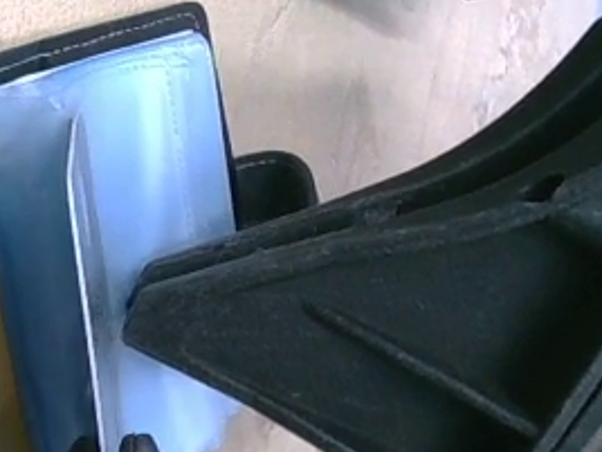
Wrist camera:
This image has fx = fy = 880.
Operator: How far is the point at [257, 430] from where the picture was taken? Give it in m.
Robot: 0.251 m
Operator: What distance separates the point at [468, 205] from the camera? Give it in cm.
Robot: 16.9 cm
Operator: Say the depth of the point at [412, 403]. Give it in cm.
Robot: 17.3 cm
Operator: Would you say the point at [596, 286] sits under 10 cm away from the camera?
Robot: No
